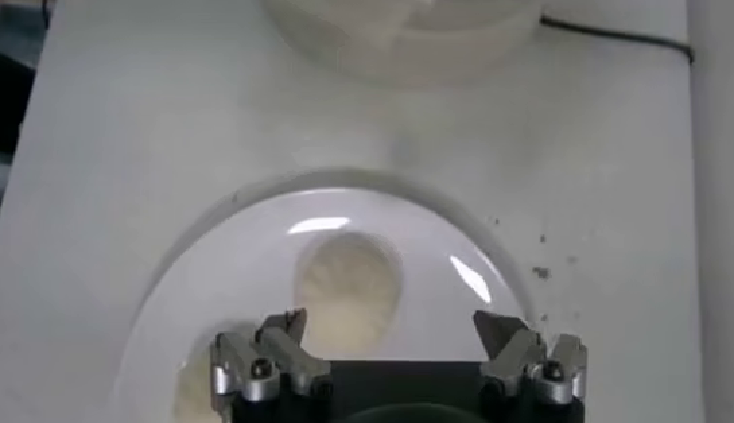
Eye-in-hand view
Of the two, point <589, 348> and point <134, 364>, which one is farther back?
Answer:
point <589, 348>
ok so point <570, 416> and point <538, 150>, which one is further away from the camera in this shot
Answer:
point <538, 150>
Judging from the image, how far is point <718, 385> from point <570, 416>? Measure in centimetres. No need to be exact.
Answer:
around 35 cm
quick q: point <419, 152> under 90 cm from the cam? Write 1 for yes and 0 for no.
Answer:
1
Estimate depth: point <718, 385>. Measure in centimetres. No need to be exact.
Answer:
around 38 cm
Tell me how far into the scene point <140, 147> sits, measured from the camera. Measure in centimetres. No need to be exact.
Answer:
around 37 cm
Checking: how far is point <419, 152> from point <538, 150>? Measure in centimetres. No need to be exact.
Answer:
around 11 cm
